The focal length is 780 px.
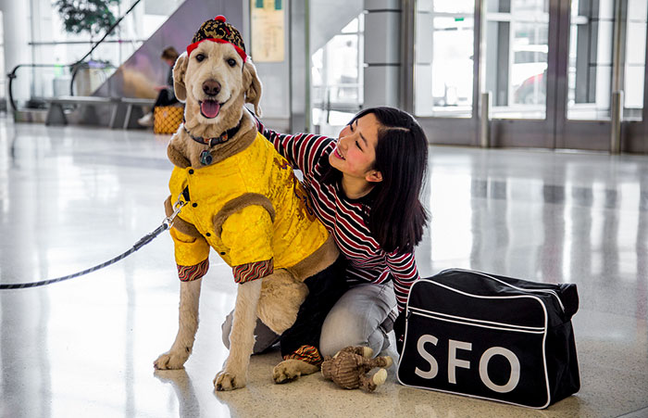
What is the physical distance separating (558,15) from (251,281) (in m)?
9.20

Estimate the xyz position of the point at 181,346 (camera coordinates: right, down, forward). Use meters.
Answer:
(-0.48, 0.47, 2.65)

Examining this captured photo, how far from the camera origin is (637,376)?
103 inches

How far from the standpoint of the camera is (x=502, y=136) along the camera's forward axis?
11289 millimetres

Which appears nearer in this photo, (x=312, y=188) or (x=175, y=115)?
(x=312, y=188)

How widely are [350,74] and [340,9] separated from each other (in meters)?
1.01

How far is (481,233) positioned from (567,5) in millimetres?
6412

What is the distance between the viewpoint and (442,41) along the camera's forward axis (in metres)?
11.8

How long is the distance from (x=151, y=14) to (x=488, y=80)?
8250mm

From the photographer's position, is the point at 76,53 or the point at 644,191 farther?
the point at 76,53

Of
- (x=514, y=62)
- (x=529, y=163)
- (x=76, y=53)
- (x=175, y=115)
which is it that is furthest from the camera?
(x=76, y=53)

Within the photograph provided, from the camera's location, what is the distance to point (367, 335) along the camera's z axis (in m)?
2.64

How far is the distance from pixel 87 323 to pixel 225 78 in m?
1.41

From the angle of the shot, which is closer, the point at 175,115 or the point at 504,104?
the point at 504,104

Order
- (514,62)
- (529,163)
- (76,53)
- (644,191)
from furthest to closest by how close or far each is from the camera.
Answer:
(76,53), (514,62), (529,163), (644,191)

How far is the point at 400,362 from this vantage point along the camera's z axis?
251 centimetres

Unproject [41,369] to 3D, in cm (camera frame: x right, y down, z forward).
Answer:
(-97, 55, 268)

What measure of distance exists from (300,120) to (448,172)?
4110 millimetres

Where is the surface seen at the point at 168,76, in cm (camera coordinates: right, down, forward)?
(-313, -266, 1563)

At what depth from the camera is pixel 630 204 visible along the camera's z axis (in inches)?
238

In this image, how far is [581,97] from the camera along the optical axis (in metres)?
10.4

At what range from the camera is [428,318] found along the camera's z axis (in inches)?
95.5

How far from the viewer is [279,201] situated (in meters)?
2.50
